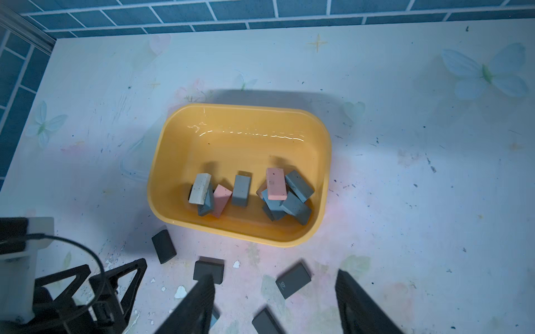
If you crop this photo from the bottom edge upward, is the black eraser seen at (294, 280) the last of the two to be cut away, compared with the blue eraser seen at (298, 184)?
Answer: no
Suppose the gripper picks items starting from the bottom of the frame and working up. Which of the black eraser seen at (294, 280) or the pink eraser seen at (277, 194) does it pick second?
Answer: the pink eraser
